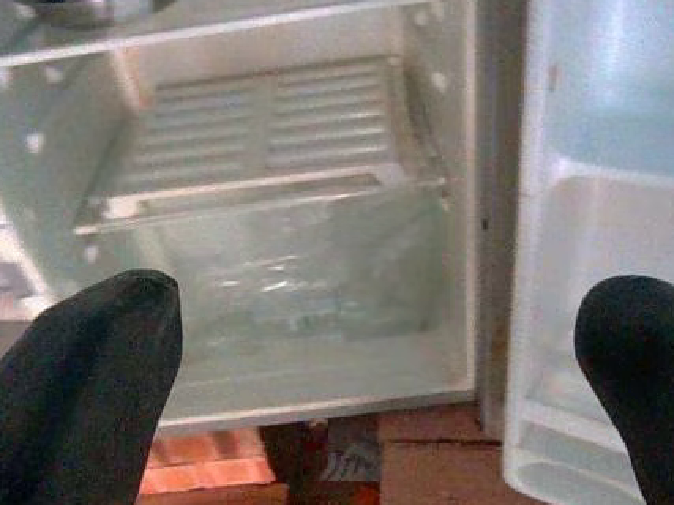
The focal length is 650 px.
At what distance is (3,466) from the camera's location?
0.190 feet

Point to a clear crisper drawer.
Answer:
(294, 269)

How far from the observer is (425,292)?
28.01 inches

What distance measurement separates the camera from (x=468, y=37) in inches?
15.42

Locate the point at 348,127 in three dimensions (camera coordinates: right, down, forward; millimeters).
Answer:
(11, -123, 639)

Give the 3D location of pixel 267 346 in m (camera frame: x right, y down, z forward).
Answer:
(-0.081, 0.110, 0.752)

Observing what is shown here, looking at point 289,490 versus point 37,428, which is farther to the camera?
point 289,490

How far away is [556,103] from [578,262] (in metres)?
0.154

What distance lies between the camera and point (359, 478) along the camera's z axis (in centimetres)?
82.7

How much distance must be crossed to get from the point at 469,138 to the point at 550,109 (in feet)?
0.419

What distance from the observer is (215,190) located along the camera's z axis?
0.600m

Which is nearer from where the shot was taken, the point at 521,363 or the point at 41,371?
the point at 41,371

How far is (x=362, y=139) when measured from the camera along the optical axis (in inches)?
24.29

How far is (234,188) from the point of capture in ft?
1.962

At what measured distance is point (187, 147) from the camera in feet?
2.173

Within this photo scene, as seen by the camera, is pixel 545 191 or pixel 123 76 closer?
pixel 545 191

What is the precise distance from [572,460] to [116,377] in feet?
1.550

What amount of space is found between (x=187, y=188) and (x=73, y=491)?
1.827 feet
